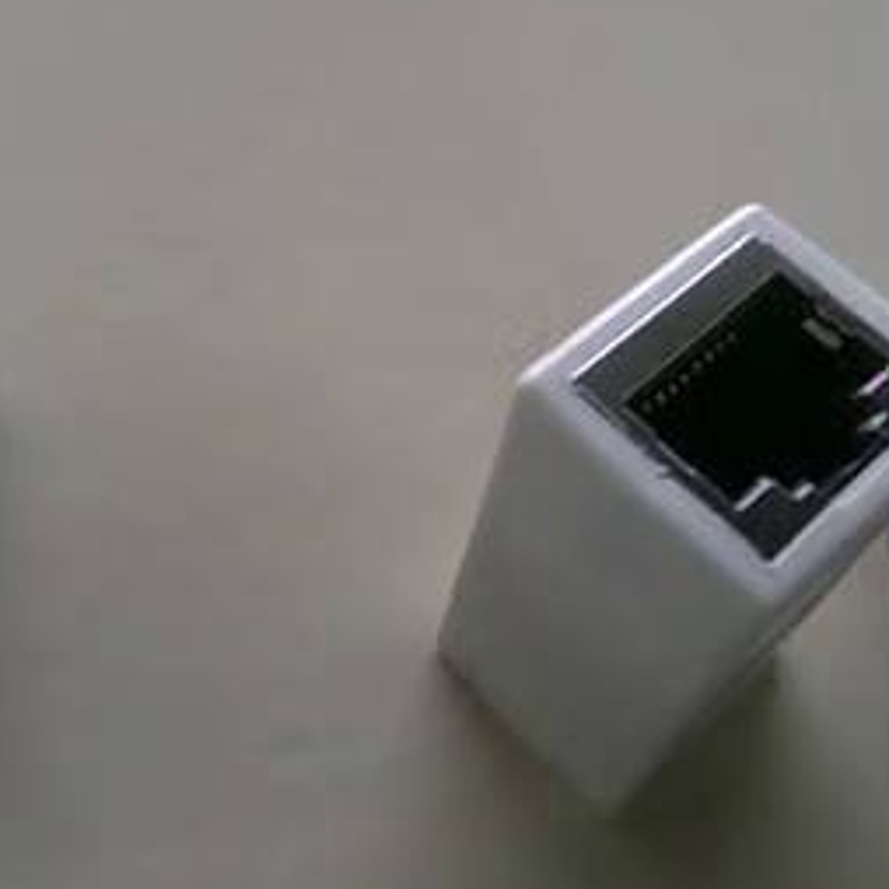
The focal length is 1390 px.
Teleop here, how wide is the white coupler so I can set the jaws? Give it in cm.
2.0 centimetres.

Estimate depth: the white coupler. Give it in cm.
7.4 centimetres.

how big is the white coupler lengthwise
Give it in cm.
3.7 centimetres.

